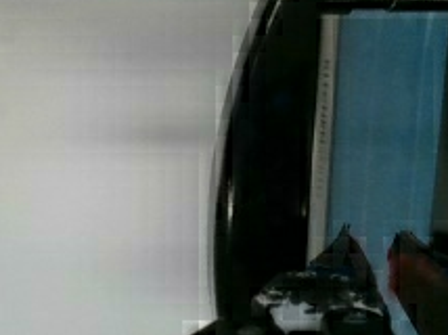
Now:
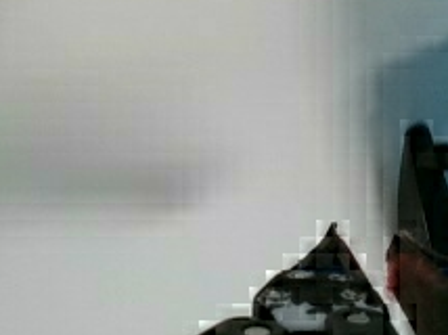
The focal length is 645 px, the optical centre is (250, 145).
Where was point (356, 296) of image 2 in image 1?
on the gripper
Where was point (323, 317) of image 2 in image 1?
on the gripper
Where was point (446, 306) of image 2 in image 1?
on the gripper
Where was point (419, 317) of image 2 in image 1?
on the gripper
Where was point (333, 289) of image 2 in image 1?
on the gripper
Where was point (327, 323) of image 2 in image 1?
on the gripper
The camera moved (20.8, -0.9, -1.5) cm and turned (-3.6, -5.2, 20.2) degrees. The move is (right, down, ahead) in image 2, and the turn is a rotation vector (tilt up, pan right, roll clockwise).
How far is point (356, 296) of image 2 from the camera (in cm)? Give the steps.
Match in image 1: it moves with the camera, so can't triangulate
Estimated depth ≈ 12.3 cm
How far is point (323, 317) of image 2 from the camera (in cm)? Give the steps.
Match in image 1: it moves with the camera, so can't triangulate
Estimated depth ≈ 11.4 cm
